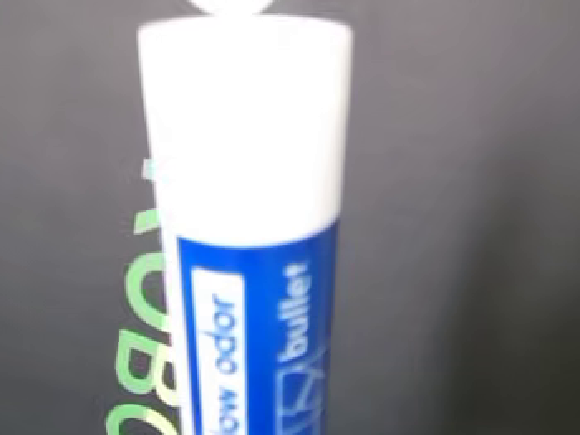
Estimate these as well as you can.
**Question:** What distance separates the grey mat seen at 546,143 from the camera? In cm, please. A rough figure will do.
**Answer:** 18 cm

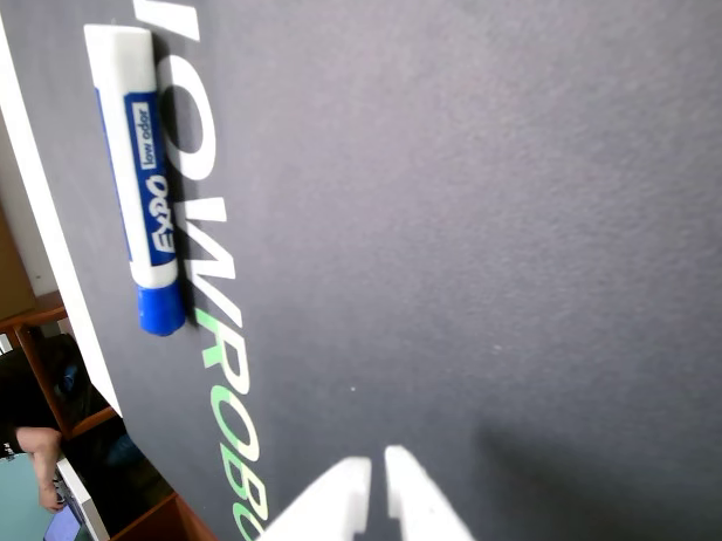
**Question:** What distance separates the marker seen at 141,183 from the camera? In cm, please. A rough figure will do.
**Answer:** 14 cm

